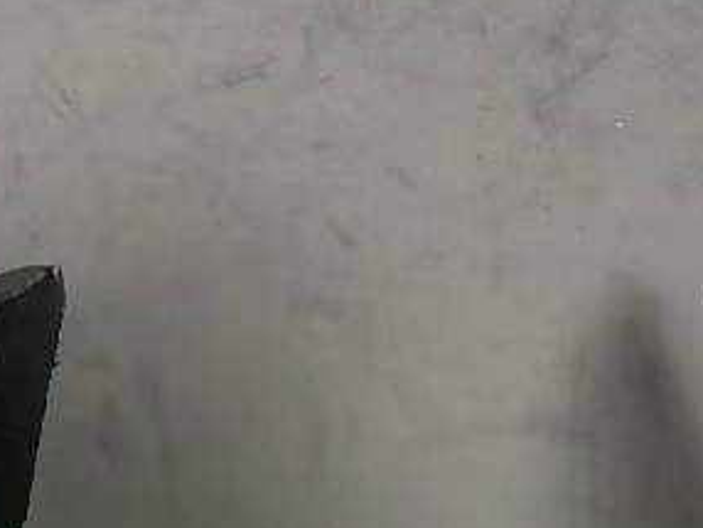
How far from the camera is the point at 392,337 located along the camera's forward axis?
9.6 centimetres

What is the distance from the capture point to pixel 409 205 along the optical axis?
0.10 metres

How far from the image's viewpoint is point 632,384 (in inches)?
3.47

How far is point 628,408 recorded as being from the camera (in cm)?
8.7

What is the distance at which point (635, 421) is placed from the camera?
86mm

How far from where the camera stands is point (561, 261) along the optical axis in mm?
97

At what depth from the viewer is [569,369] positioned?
91 millimetres

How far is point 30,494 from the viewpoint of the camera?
8.1cm

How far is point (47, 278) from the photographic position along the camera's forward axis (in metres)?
0.10
